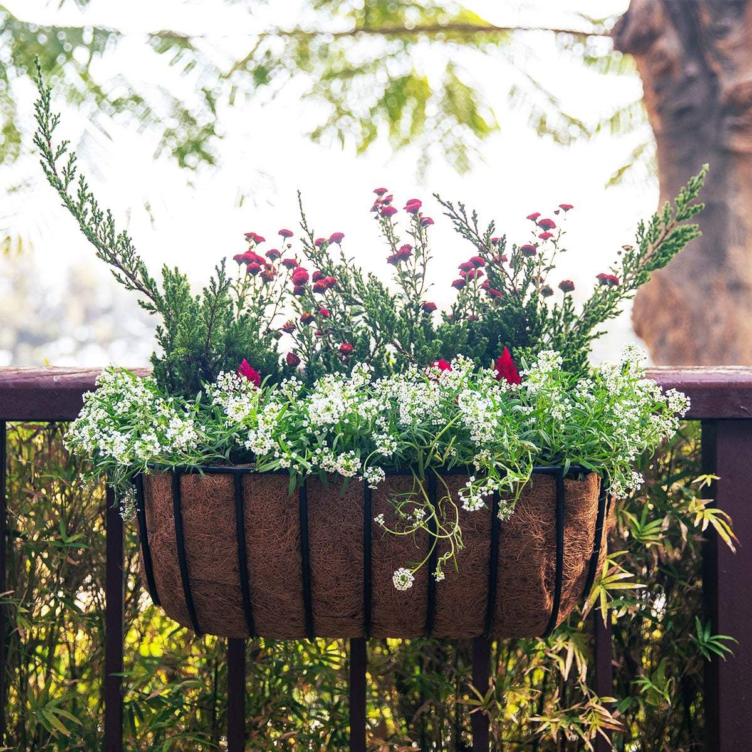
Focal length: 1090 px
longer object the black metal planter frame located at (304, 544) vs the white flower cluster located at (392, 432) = white flower cluster
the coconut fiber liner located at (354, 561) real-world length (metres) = 0.56
